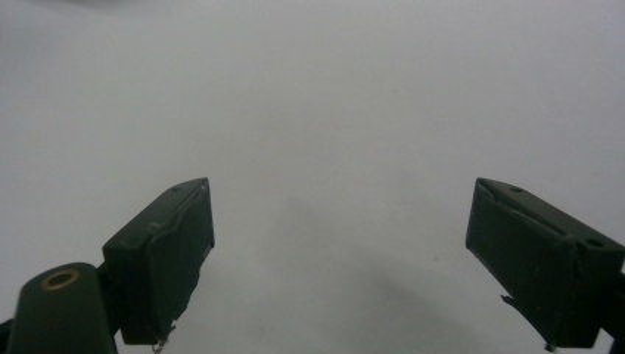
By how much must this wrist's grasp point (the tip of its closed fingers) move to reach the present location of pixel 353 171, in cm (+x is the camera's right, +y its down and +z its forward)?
(1.1, -0.9, 4.0)

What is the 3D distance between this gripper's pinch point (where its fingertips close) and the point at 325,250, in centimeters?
3.1

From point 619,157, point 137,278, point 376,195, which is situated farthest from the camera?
point 619,157

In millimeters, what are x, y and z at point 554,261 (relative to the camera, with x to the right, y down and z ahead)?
(48, 17, 63)

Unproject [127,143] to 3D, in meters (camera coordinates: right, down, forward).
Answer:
(-0.088, -0.016, 0.153)

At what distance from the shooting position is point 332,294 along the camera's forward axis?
0.12m

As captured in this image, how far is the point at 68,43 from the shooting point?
0.611 ft

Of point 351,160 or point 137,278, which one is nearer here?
point 137,278

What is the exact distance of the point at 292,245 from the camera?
0.435 ft

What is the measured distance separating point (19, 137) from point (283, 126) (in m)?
0.12

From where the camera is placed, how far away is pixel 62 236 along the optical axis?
128 mm

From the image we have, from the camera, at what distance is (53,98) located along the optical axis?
0.538 ft

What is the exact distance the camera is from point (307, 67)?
7.42 inches

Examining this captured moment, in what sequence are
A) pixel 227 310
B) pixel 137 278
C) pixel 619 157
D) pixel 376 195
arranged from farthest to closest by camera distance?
pixel 619 157, pixel 376 195, pixel 227 310, pixel 137 278

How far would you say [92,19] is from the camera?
0.652ft

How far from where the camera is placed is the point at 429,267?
0.430ft

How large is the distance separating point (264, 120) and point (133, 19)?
11.8 cm

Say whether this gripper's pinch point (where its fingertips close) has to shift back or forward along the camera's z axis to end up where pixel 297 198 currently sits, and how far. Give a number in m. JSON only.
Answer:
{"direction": "forward", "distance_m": 0.031}

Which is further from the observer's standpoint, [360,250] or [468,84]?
[468,84]

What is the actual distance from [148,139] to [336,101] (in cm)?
9.8

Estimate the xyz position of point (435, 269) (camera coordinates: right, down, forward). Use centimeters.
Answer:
(5.1, 3.8, 13.1)

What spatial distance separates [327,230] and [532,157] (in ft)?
0.38

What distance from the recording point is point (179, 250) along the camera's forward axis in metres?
0.07

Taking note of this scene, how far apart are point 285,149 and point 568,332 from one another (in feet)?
0.40

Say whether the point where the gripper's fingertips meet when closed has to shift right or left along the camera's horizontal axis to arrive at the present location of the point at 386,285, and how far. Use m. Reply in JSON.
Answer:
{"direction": "right", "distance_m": 0.021}

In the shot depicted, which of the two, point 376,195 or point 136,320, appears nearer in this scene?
point 136,320

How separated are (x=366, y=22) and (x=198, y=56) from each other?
11.3cm
